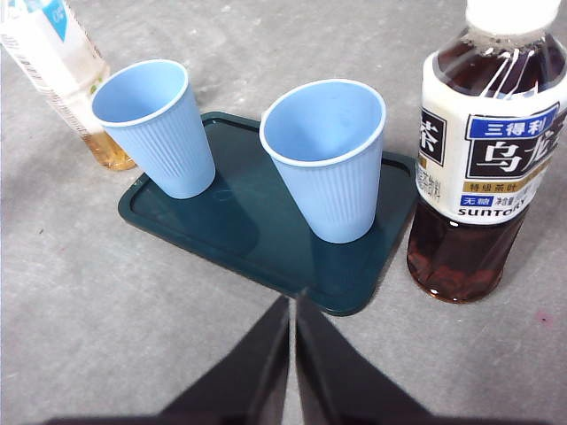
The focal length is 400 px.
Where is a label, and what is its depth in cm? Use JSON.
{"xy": [487, 148], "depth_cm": 16.6}
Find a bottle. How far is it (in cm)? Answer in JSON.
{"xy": [494, 96], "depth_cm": 15.3}
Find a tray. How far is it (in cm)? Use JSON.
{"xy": [244, 223], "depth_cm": 36.0}
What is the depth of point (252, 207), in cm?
36.9
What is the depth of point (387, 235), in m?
0.32
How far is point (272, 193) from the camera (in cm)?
37.4
